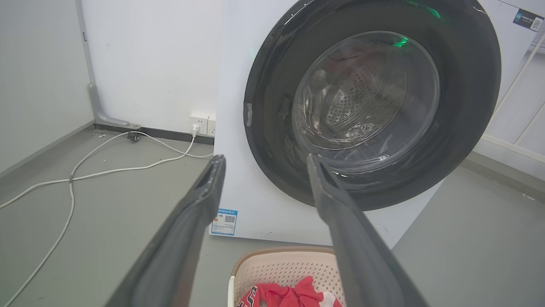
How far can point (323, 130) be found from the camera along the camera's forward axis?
0.500 meters

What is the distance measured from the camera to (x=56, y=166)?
84.4 cm

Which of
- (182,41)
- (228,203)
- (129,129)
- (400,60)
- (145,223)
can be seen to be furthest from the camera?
(129,129)

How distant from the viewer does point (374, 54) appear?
1.341ft

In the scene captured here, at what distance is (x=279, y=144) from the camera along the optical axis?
1.490ft

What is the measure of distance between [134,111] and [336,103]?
1.079 m

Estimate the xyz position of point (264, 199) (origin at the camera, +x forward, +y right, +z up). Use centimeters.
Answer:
(57.2, -2.0, -14.7)

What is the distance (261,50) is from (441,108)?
381 millimetres

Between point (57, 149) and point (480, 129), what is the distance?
1.532 meters

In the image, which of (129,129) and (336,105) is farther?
(129,129)

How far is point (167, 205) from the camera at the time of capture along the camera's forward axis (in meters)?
0.766

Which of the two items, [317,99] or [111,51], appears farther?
[111,51]

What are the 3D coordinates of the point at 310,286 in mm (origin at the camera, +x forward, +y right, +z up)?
(540, 101, -370)

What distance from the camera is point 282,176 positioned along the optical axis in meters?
0.487

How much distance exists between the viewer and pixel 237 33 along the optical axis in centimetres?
36.6

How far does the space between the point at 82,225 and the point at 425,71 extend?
1.018 metres

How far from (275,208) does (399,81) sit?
1.425ft

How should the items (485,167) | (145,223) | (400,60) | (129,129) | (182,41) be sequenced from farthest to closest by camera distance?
(485,167), (129,129), (182,41), (145,223), (400,60)

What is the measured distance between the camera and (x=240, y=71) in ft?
1.302

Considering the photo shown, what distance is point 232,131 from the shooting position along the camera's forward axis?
1.518 ft

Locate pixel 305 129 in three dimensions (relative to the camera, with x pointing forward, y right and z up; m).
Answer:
(0.480, 0.075, 0.038)

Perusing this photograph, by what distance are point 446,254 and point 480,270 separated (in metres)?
0.120

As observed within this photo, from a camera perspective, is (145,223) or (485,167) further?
(485,167)
